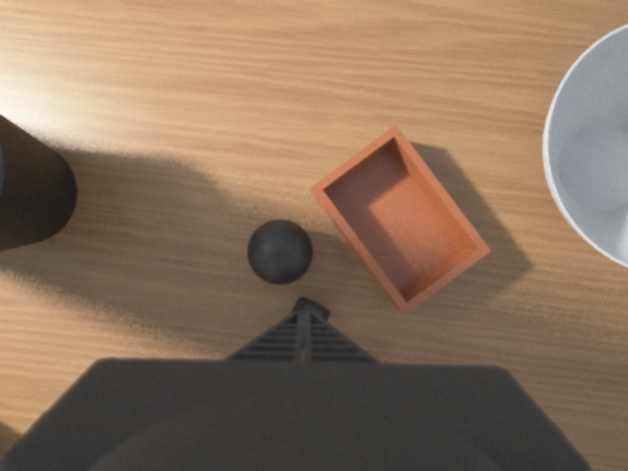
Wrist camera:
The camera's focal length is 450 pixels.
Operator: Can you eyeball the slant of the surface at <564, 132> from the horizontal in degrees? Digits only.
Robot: 53
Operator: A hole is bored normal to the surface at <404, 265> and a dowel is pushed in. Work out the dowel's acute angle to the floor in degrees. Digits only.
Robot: 90
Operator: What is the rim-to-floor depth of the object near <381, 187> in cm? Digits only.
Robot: 2.4
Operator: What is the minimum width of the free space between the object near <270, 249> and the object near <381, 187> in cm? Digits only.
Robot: 1.6
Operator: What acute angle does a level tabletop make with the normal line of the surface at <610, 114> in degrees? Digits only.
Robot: 37
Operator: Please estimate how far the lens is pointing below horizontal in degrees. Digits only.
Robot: 88
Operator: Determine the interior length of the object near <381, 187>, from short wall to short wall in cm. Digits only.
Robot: 7.9
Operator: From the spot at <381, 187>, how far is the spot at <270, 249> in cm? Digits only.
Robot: 8.1
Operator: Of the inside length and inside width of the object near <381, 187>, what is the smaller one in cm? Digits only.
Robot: 5.0
